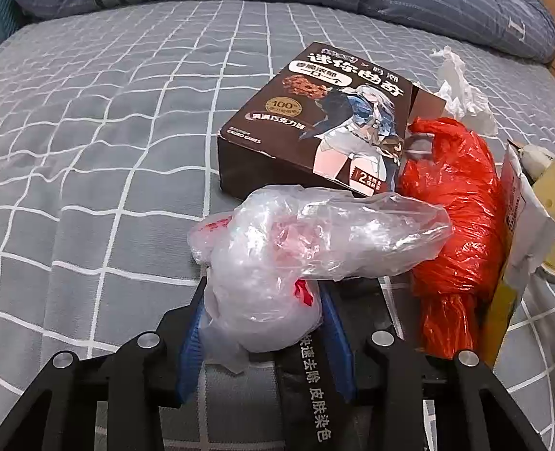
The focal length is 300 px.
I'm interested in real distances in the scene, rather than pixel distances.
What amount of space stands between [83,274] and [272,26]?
466 mm

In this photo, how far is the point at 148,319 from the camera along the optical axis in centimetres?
11.4

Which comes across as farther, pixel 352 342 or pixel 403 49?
pixel 403 49

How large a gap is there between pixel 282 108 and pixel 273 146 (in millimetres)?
31

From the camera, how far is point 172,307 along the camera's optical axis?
0.121 meters

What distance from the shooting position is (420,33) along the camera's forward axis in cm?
54.9

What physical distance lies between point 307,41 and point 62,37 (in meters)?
0.502

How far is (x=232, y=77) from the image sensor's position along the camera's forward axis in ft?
0.846

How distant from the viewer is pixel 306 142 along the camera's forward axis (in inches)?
5.36

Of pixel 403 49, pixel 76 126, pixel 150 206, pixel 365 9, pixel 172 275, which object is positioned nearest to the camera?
pixel 172 275

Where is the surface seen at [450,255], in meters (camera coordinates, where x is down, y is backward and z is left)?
(0.013, -0.107, -0.072)

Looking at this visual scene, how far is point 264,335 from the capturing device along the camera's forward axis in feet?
0.281

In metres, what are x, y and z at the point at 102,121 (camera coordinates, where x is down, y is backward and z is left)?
(-0.085, -0.201, 0.143)

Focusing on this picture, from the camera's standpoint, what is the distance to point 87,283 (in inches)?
4.60

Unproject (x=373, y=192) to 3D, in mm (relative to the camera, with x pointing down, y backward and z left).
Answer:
(-14, -125, -42)

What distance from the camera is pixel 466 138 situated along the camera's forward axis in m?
0.147

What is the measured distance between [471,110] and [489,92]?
0.243m

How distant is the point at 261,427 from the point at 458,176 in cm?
14.9

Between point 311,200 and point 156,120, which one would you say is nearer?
point 311,200

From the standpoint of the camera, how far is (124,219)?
14.2cm

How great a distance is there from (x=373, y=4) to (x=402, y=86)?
1.837 feet

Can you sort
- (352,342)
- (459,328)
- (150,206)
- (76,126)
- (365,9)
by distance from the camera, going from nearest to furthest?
(352,342) < (459,328) < (150,206) < (76,126) < (365,9)

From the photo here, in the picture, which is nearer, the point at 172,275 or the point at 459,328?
the point at 459,328
